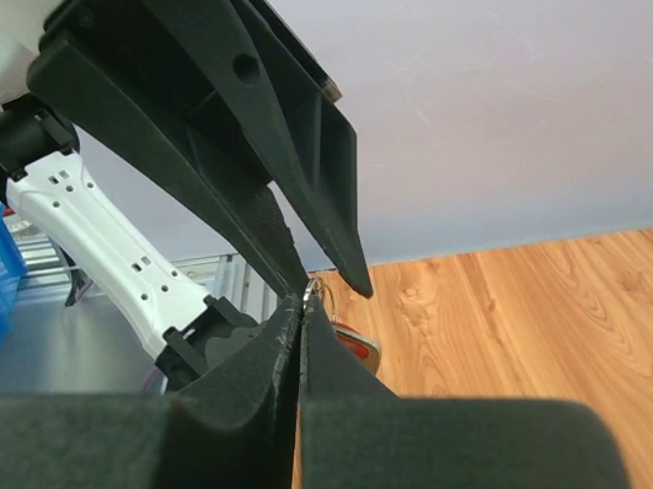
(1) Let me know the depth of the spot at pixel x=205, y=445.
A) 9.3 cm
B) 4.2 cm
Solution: B
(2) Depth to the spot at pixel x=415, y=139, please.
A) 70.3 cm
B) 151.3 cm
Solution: A
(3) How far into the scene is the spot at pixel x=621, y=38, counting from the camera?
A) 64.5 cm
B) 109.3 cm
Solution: A
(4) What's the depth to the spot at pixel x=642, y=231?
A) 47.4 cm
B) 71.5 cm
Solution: B
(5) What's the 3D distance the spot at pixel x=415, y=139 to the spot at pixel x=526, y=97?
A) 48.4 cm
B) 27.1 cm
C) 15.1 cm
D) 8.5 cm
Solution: C
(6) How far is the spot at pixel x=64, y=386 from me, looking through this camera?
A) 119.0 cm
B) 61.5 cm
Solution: B
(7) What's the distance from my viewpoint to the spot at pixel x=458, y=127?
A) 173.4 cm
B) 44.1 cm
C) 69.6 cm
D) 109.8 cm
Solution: C
